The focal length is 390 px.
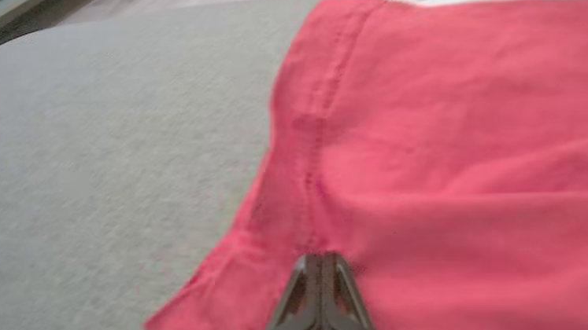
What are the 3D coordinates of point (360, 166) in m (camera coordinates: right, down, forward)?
(0.022, 0.001, 0.128)

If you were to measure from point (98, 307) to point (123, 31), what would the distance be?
0.274 meters

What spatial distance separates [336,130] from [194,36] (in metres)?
0.190

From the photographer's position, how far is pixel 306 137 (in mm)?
138

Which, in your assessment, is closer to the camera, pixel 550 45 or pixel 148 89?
pixel 550 45

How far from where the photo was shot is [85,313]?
12.9 centimetres

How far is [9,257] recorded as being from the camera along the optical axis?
164 millimetres

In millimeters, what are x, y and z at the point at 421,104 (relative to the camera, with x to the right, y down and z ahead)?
(45, -21, 139)

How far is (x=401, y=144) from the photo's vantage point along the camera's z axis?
0.130m

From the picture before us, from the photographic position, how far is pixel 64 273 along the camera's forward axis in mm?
147

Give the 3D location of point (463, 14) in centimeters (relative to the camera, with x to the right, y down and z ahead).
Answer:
(7.0, -6.2, 16.8)

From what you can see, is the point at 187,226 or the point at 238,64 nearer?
the point at 187,226

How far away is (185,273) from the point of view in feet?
0.426

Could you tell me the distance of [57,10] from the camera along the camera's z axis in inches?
87.39

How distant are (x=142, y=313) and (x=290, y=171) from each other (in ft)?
0.221

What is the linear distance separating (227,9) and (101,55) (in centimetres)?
10.0

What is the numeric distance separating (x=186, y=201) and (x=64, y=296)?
2.19 inches

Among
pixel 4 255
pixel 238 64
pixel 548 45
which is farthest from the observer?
pixel 238 64

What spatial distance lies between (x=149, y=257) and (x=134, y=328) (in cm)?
2.8

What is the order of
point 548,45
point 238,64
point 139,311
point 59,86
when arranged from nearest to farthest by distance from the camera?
point 139,311 < point 548,45 < point 238,64 < point 59,86

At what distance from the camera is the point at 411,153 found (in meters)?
0.127

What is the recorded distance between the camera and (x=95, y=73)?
290mm

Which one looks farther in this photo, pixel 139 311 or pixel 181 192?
pixel 181 192
